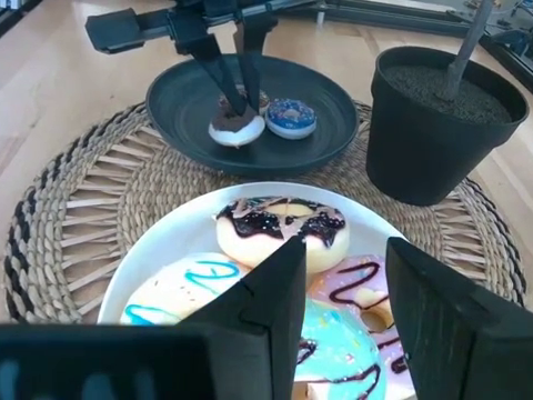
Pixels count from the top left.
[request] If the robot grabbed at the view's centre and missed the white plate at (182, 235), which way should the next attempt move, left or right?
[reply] left
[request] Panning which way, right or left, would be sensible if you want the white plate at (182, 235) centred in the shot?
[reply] left
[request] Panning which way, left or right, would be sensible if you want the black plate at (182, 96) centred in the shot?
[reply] left
